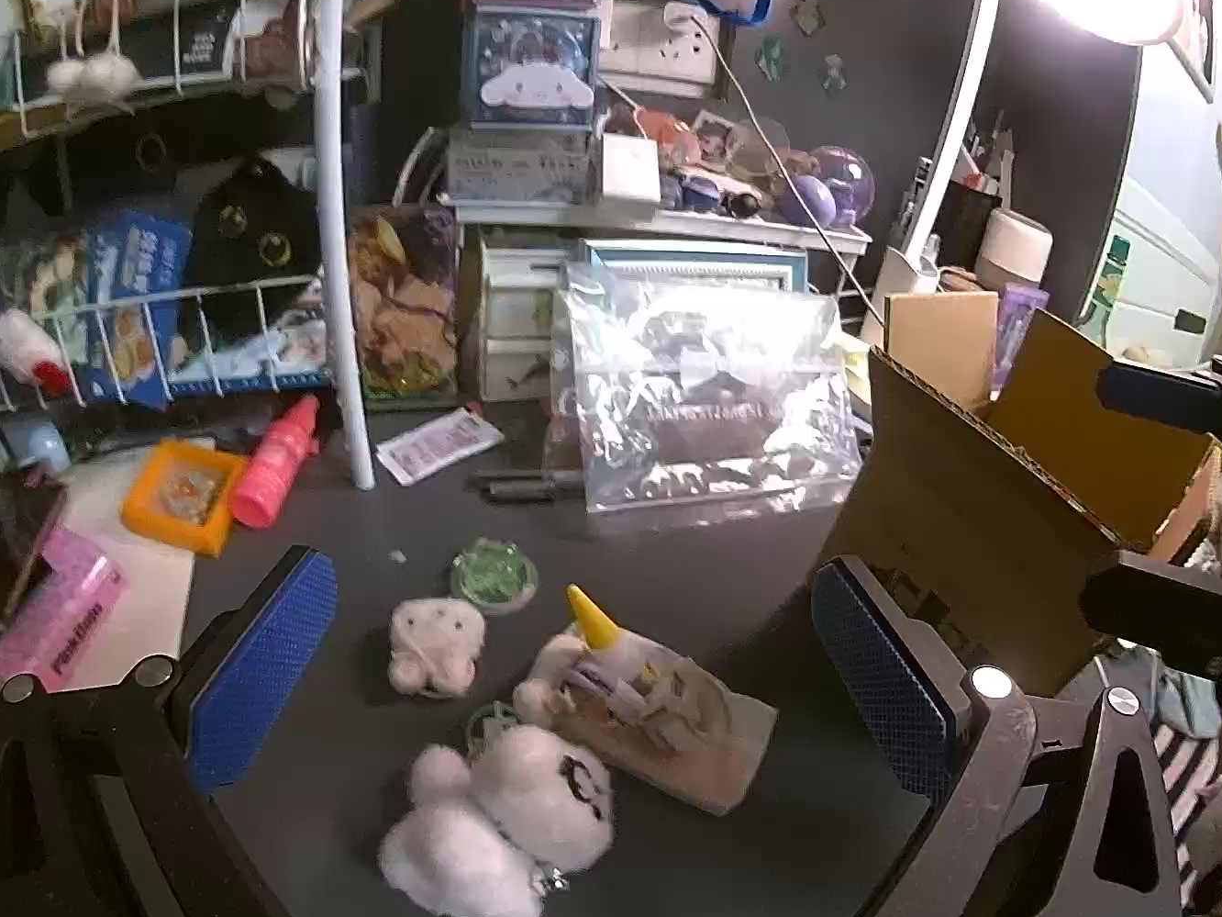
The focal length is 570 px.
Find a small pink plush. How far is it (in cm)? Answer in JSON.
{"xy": [434, 644], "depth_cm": 23.6}
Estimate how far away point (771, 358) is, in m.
0.389
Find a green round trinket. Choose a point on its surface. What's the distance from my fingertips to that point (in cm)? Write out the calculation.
Where the fingertips would meet: at (567, 540), depth ≈ 13.1 cm
Green round trinket: at (494, 573), depth ≈ 29.3 cm
Forward = object depth − fingertip depth = 29.3 − 13.1 = 16.2 cm
Right of the fingertips ≈ -4.0 cm
Down from the fingertips ≈ 6.2 cm
Straight-line distance = √(forward² + right² + down²) = √(16.2² + (-4.0)² + 6.2²) = 17.8 cm
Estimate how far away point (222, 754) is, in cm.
6.0
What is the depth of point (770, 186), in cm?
43.1
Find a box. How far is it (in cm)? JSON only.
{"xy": [1003, 502], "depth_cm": 16.2}
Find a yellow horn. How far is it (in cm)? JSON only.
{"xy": [593, 622], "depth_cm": 21.3}
